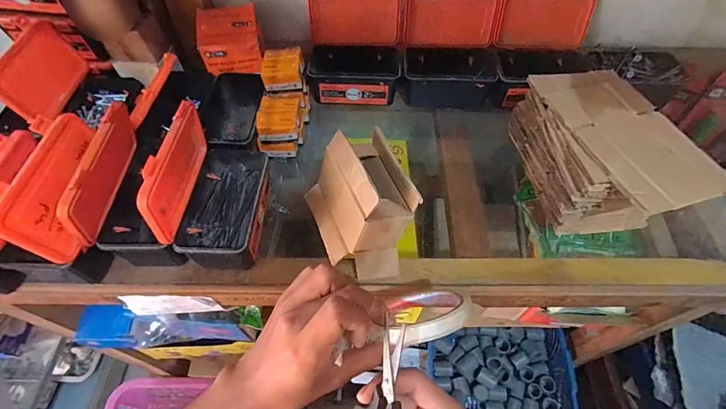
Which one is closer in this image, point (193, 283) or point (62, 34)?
point (193, 283)

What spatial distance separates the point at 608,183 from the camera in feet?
1.22

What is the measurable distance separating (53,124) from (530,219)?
0.69 meters

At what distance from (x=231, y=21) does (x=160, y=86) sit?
0.15 metres

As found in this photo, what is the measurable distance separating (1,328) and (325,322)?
3.930 feet

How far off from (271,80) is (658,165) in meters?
0.47

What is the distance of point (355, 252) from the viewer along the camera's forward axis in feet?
1.34

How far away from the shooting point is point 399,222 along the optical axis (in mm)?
395

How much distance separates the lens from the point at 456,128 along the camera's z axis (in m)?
0.58

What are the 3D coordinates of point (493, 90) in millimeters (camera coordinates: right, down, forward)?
(210, -183, 575)

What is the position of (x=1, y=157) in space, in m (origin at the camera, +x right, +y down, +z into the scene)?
(-0.352, -0.046, 0.348)

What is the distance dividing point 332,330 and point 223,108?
1.440 ft

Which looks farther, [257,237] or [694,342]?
[694,342]

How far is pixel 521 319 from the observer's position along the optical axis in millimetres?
663

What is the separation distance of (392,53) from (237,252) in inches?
15.63

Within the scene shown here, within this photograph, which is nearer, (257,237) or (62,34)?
(257,237)

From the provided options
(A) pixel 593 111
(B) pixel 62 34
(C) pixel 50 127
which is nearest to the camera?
(C) pixel 50 127

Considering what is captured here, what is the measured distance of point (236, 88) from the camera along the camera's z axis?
0.58 meters

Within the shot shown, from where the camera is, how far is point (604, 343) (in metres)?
0.67

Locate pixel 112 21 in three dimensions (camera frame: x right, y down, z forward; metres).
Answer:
(-0.345, -0.252, 0.492)

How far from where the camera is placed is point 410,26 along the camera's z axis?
22.35 inches

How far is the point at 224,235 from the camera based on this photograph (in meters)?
0.40

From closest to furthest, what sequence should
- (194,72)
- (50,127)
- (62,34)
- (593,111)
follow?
1. (50,127)
2. (593,111)
3. (62,34)
4. (194,72)
